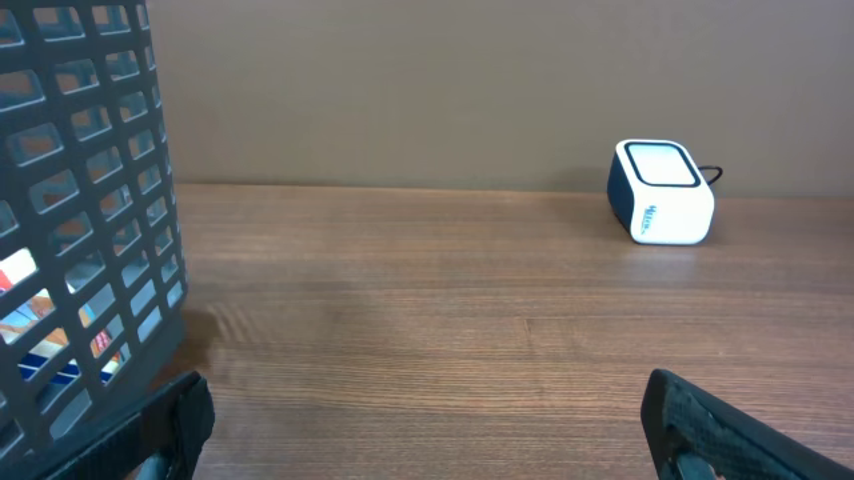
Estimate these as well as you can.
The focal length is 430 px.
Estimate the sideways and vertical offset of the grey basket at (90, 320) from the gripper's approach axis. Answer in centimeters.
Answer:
left: 18.9 cm and down: 7.4 cm
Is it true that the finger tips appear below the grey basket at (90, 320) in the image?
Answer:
yes
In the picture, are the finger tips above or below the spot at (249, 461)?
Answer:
above
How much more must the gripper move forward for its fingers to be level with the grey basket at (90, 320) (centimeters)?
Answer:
12.5 cm
